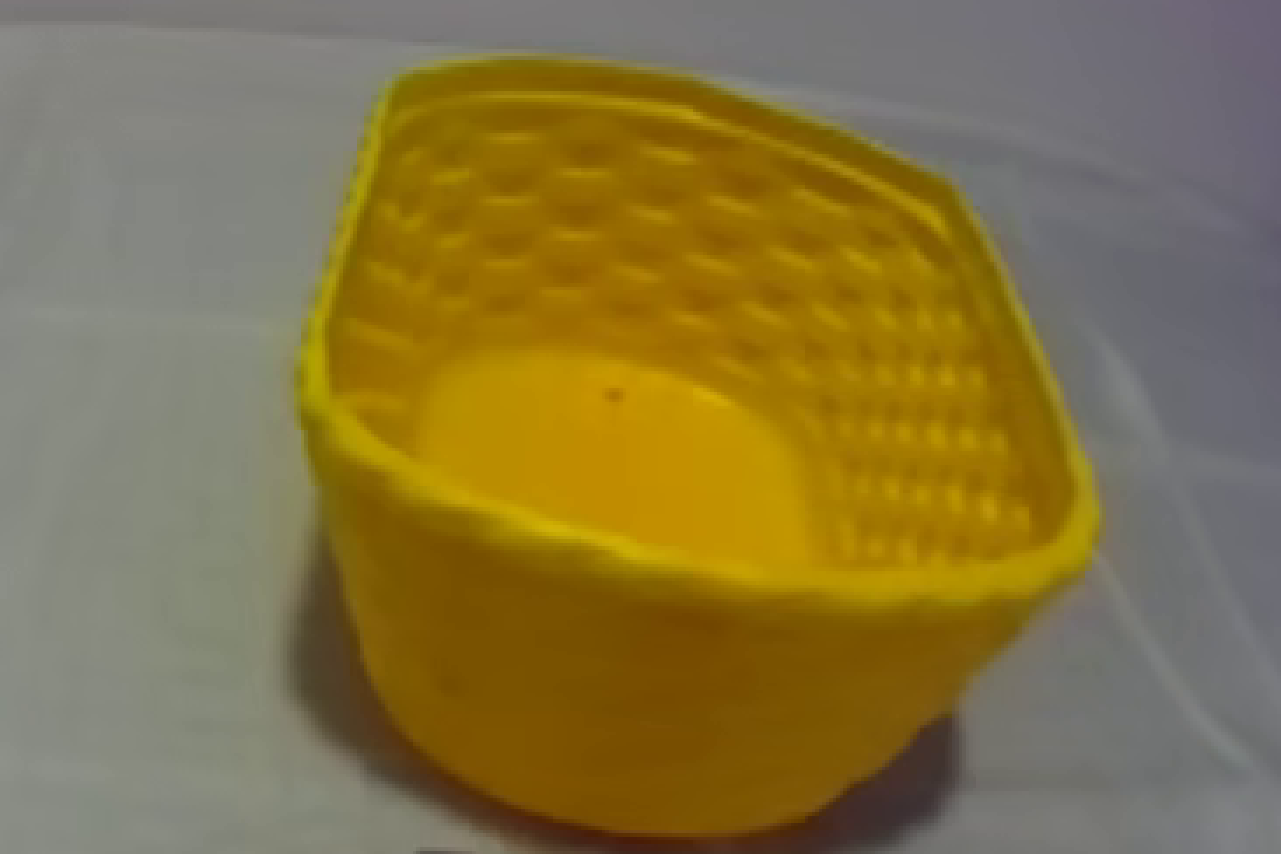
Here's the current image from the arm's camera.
(1) Please work out how wide the yellow basket is. Report lengths in mm. Roughly is fine.
Solution: 157
(2) please estimate depth for the yellow basket
Report lengths in mm. Roughly is fine.
Solution: 404
